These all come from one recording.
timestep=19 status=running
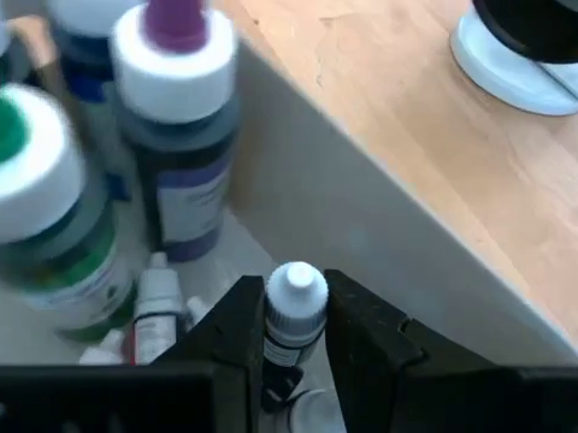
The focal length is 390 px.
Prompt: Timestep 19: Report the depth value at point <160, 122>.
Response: Approx. 0.097m

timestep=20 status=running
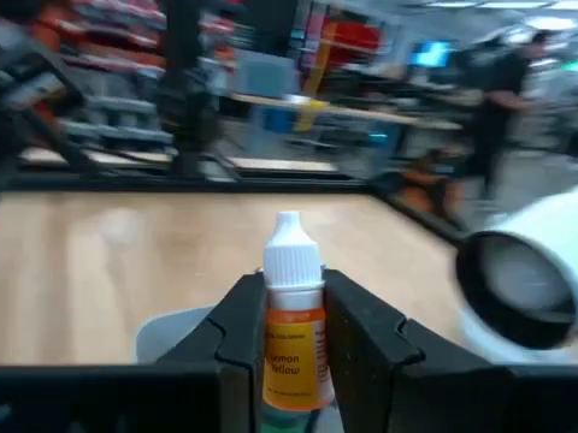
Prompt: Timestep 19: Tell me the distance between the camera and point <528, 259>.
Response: Approx. 0.203m

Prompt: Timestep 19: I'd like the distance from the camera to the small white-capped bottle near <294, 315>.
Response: Approx. 0.090m

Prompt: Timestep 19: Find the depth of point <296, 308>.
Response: Approx. 0.090m

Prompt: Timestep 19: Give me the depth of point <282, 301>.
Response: Approx. 0.090m

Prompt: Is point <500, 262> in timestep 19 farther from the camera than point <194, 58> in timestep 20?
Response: No

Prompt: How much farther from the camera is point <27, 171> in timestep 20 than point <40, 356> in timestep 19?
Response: 0.358m

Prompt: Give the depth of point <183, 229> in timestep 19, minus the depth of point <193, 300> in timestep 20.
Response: -0.229m

